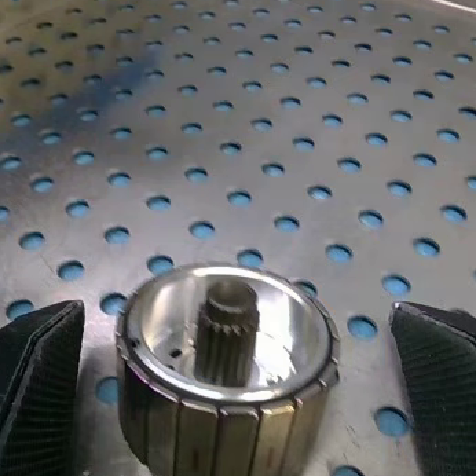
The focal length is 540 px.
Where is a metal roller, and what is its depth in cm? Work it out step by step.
Pixel: (226, 355)
Endpoints: (121, 381), (333, 381)
Apparent size = 333 - 121 = 212 px
Real size ≈ 3.2 cm
Depth = focal length × real size / apparent size = 540 × 3.2 / 212 = 8.2 cm
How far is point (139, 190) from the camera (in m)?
0.15
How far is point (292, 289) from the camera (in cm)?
9.4
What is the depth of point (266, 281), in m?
0.10
